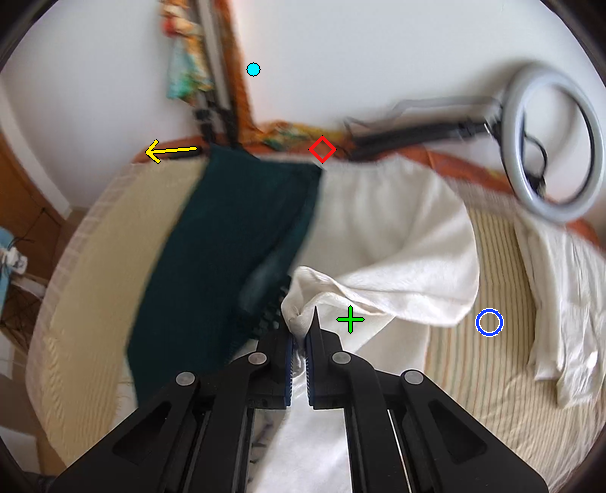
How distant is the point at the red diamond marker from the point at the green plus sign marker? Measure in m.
~0.249 metres
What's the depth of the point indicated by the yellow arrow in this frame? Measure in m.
~0.413 metres
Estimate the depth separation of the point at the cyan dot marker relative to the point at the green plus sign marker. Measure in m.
~0.119 metres
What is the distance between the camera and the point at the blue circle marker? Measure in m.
~0.150 metres
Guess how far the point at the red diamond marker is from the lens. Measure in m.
~0.305 metres
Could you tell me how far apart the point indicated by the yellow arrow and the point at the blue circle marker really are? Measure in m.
~0.649 metres
